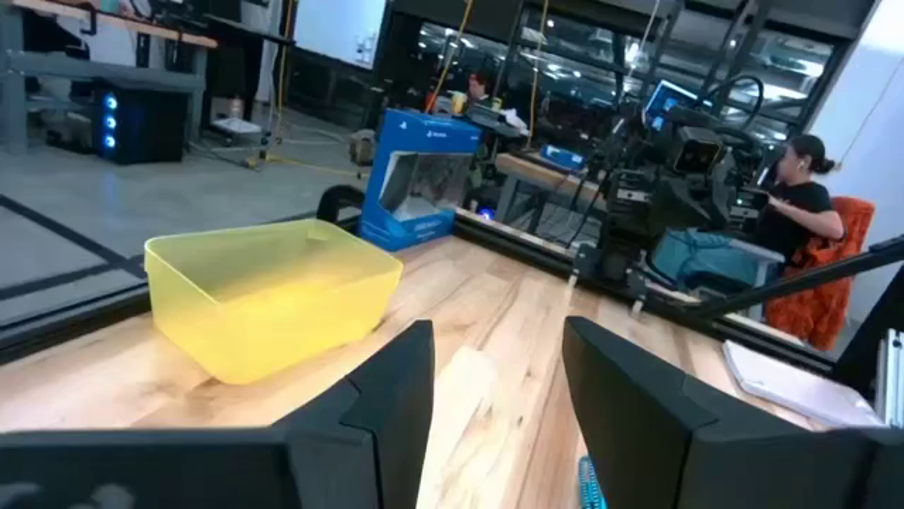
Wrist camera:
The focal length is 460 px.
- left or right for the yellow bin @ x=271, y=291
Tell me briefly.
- Hmm, left.
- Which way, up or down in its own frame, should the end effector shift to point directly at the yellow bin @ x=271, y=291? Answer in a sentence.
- It's down in the gripper's frame.
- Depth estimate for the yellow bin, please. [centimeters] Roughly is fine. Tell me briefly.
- 44 cm, roughly.
